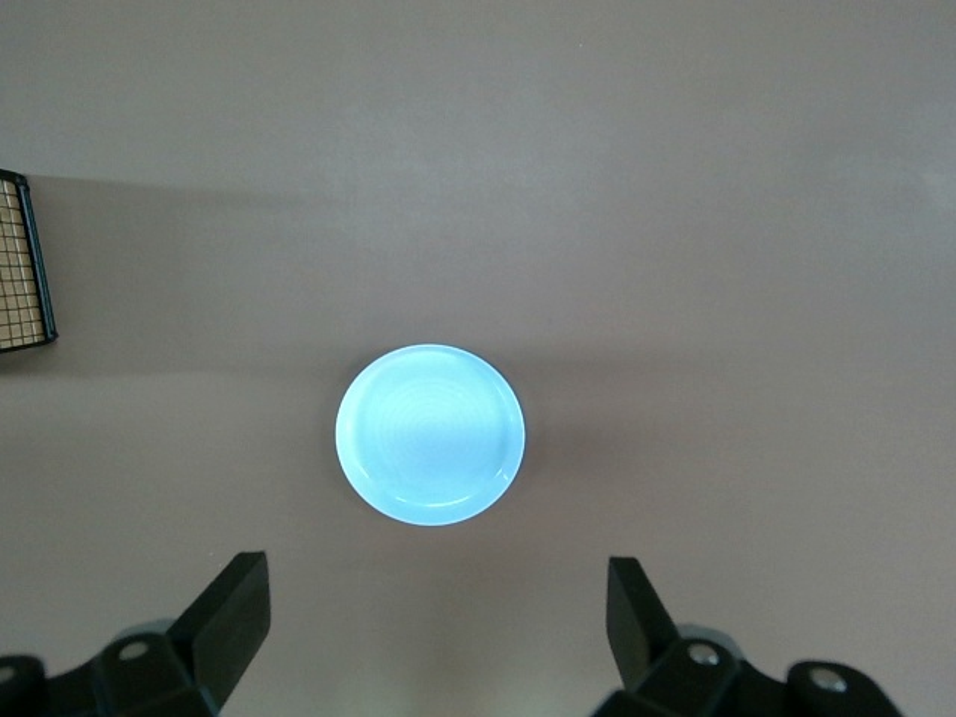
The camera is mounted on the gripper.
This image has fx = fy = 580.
the plate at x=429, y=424 sideways correction (inches) = 1.5 left
the plate axial distance ahead of gripper (inches) = 16.4
